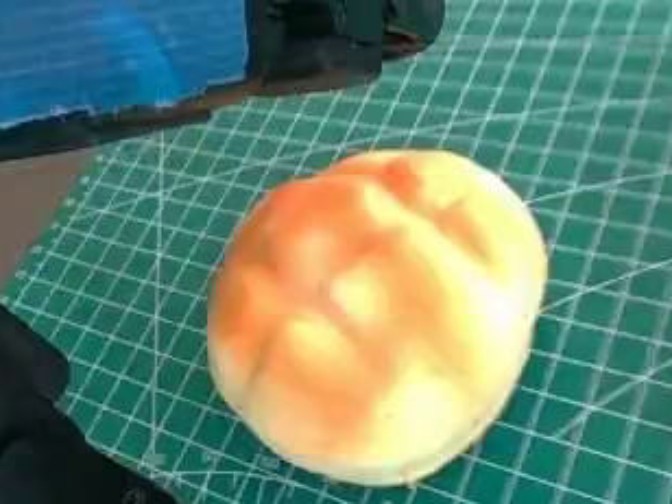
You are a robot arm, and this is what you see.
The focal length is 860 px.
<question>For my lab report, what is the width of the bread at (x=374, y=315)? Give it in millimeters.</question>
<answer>Approximately 68 millimeters.</answer>
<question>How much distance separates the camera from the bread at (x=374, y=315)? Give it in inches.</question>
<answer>6.6 inches from the camera.</answer>
